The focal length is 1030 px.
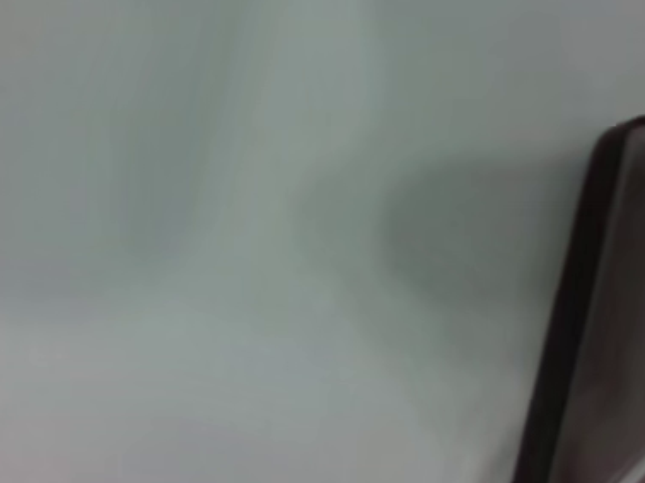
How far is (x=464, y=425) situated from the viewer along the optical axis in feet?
0.797

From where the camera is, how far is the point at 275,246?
0.757 ft

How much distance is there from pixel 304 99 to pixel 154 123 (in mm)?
34

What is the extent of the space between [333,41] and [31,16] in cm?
6.6

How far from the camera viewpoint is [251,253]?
0.753ft

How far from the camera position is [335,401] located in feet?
0.770

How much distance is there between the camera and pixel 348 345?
23.5 centimetres

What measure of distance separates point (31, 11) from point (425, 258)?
0.103 meters

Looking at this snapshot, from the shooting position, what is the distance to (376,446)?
237mm

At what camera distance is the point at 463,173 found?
242 millimetres

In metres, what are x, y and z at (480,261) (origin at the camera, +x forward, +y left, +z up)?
(0.244, -0.037, -0.005)

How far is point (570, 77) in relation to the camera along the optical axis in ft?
0.818

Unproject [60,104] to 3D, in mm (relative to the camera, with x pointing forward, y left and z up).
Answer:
(218, 56, 29)

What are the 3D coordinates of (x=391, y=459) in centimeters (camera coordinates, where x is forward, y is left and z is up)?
(23.8, -1.6, -5.0)

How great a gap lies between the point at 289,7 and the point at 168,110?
0.036 metres

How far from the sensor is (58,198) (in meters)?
0.218

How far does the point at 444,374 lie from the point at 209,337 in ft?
0.184

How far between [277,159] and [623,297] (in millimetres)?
88
